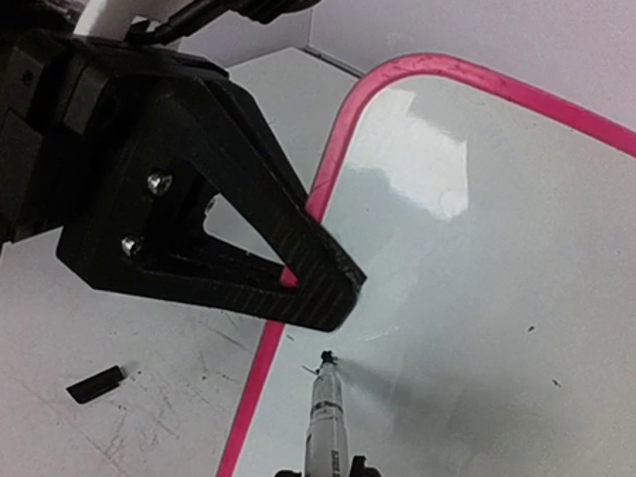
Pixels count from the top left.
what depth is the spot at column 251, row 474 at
157 millimeters or so.
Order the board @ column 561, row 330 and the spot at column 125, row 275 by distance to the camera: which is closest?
The board @ column 561, row 330 is nearer the lens.
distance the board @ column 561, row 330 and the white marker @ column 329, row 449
About 63 millimeters, straight-line.
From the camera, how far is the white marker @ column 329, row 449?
100 millimeters or so.
